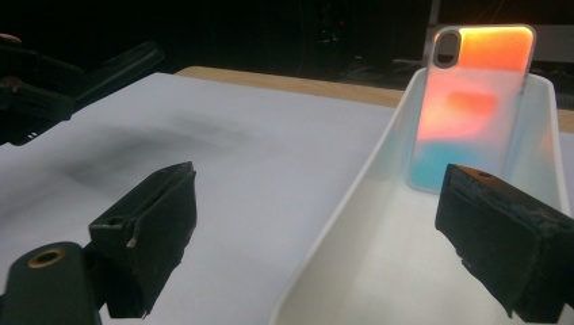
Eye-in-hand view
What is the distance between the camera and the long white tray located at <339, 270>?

17.3 cm

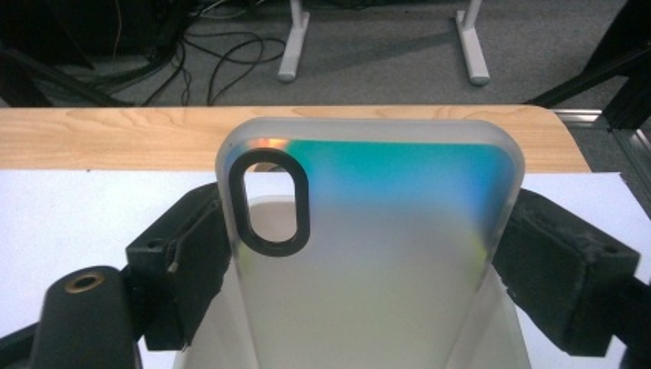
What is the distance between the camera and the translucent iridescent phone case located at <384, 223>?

7.9 cm

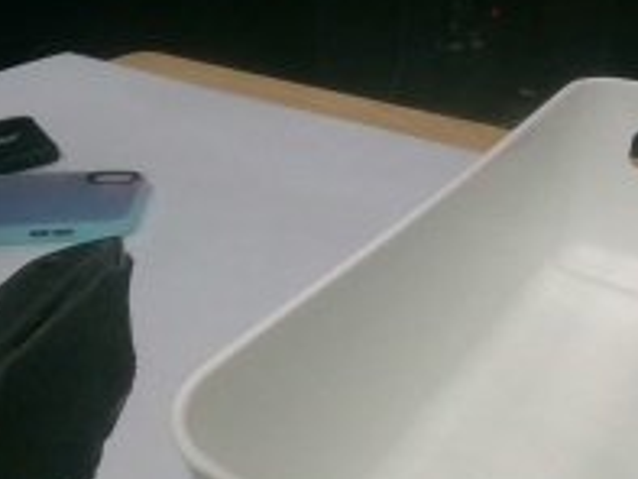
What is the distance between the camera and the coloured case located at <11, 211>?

41.6 cm

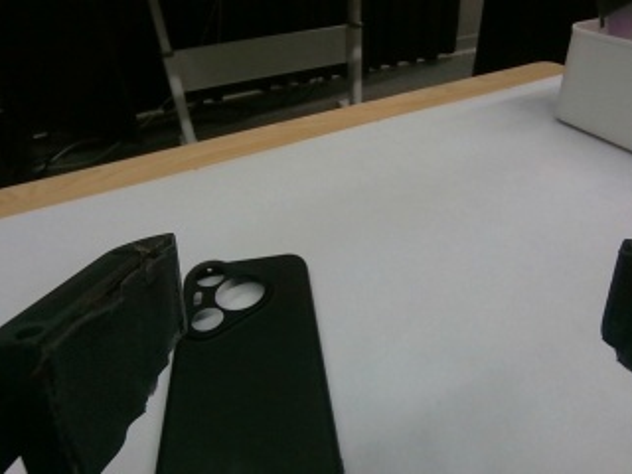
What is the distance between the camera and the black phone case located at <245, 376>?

21.7 cm

